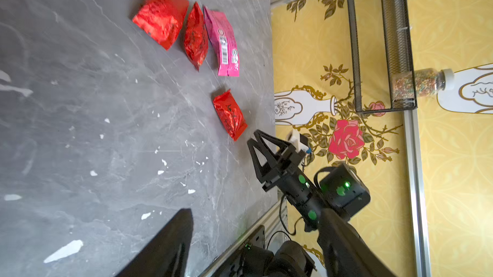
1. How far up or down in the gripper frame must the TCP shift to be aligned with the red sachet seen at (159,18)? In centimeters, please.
For the arm to point straight at the red sachet seen at (159,18), its up/down shift in the gripper's frame is 8.8 centimeters up.
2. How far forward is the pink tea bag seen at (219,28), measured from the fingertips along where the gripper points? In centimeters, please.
33.7 centimeters more.
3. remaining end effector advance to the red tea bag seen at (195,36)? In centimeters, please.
Still 26.1 centimeters.
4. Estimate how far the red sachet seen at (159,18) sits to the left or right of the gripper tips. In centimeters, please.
That's 13.0 centimeters to the left.
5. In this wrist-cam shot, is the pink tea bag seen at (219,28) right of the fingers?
No.
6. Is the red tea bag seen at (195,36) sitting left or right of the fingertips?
From what I can see, left.
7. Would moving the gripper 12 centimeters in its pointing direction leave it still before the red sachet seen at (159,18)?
Yes.
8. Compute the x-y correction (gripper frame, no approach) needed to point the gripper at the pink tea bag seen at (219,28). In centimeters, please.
It's 6.5 centimeters to the left and 7.0 centimeters up.
